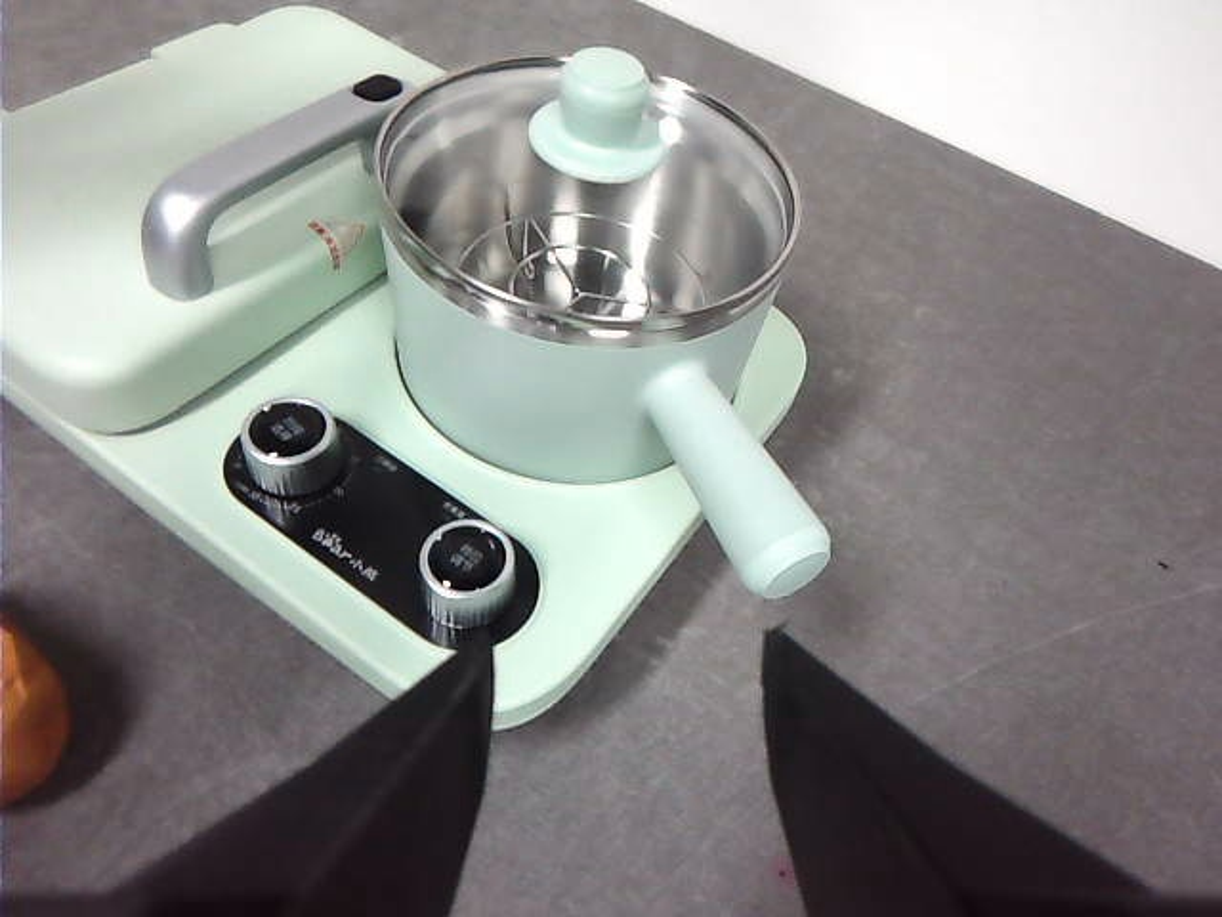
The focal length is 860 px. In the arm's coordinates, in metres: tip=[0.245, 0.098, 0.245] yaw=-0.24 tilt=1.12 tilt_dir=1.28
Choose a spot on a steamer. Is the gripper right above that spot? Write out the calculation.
Steamer: at (556, 373)
Spot straight below the gripper: below the picture
Error right in the picture ≈ -0.015 m
Error up in the picture ≈ 0.159 m
Picture right, in the arm's axes = (cos(yaw), sin(yaw)) = (cos(-0.24), sin(-0.24)) = (0.971, -0.238)
Picture up, in the arm's axes = (-sin(yaw), cos(yaw)) = (0.238, 0.971)
Move = error right * picture right + error up * picture up = -0.015 * (0.971, -0.238) + 0.159 * (0.238, 0.971) = (0.023, 0.158) m
Target = tip + move = (0.245, 0.098) + (0.023, 0.158) = (0.268, 0.256) m
Length of the move = sqrt(0.023^2 + 0.158^2) = 0.160 m
Lined up (within 0.02 m)? 0.160 >= 0.02, so no
